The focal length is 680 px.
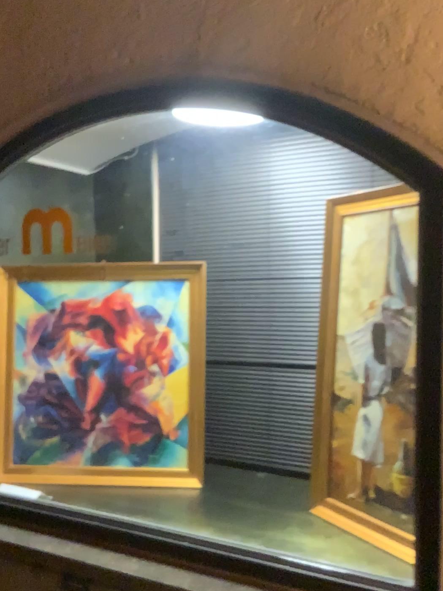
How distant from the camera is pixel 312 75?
5.84 feet

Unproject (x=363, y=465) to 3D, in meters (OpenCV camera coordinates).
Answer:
(0.47, 0.56, 2.25)

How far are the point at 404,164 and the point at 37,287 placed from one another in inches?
67.4

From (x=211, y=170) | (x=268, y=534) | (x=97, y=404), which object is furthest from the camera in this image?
(x=211, y=170)

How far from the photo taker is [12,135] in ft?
7.76

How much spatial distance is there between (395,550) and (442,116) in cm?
125

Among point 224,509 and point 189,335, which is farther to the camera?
point 189,335

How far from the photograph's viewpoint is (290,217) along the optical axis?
287cm

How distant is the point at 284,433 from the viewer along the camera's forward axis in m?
2.90

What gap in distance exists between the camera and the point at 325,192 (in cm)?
275

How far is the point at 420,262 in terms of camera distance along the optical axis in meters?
1.68

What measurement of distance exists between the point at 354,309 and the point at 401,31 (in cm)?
94

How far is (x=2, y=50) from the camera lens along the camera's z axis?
2.38m

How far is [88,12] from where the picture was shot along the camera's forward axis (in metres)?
2.17

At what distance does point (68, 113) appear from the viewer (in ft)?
7.35

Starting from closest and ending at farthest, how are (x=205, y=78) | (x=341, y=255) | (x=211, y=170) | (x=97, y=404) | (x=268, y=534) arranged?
(x=205, y=78), (x=268, y=534), (x=341, y=255), (x=97, y=404), (x=211, y=170)

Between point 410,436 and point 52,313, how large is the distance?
1.59 meters

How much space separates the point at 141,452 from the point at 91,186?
135 cm

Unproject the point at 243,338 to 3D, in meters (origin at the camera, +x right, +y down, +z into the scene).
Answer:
(0.10, 0.19, 3.02)

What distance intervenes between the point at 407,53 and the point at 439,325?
2.15 ft

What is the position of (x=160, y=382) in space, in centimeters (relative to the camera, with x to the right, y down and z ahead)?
(-25, 36, 280)

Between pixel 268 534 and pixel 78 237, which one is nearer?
pixel 268 534
